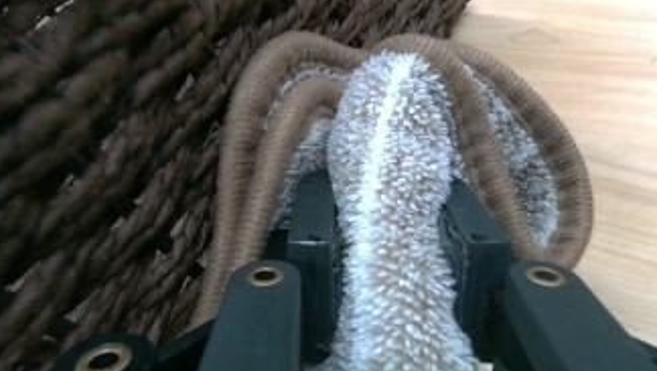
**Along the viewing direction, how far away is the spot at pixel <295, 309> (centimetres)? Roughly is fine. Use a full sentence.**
In this image, the depth of the spot at pixel <295, 309> is roughly 6 centimetres.

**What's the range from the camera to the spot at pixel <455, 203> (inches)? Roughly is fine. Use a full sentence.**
From where the picture was taken, the spot at pixel <455, 203> is about 3 inches away.

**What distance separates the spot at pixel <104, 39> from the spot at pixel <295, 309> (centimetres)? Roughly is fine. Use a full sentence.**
The straight-line distance between the spot at pixel <104, 39> and the spot at pixel <295, 309> is 6 centimetres.

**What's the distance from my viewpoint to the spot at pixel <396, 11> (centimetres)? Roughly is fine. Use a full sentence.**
The spot at pixel <396, 11> sits 17 centimetres from the camera.

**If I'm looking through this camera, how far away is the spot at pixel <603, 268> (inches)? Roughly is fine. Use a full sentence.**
From the lens, the spot at pixel <603, 268> is about 5 inches away.

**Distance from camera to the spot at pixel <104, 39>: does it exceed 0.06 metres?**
yes

